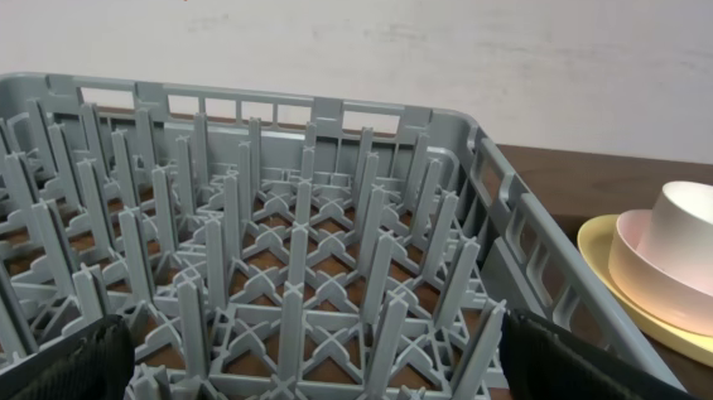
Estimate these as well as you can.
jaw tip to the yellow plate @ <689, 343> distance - 0.347 meters.
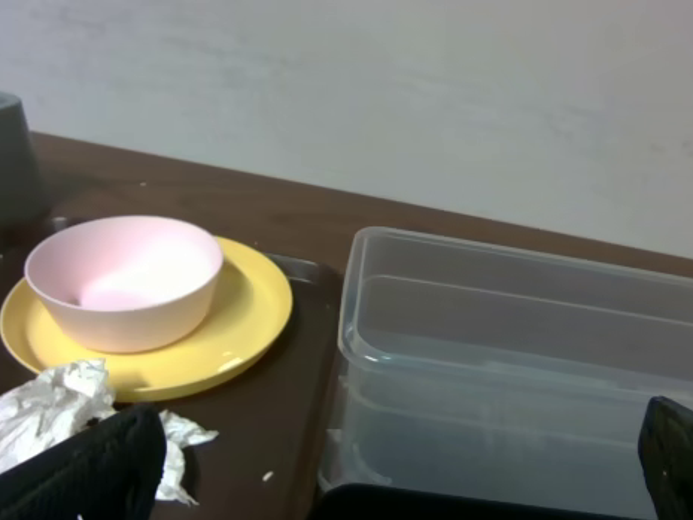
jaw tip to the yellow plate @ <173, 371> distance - 0.255 meters.
